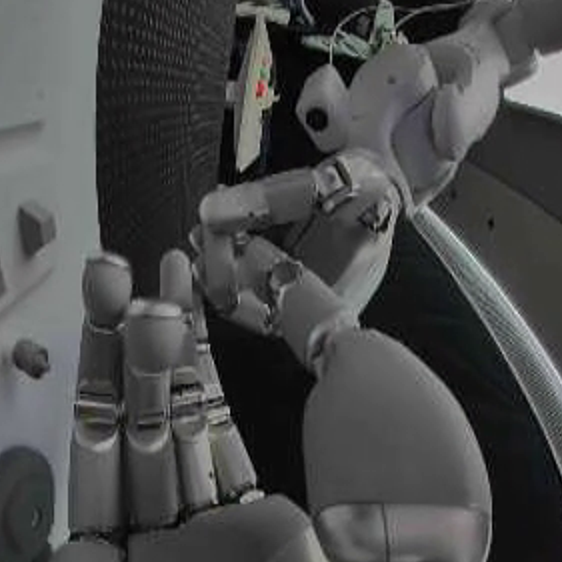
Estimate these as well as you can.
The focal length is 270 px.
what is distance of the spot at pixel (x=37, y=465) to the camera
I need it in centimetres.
9.8

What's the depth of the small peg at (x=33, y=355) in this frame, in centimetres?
9.2

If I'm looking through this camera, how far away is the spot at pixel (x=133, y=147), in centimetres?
20.9

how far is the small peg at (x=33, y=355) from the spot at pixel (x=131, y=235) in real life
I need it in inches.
6.2

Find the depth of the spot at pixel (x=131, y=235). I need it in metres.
0.233

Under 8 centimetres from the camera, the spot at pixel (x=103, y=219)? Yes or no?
no

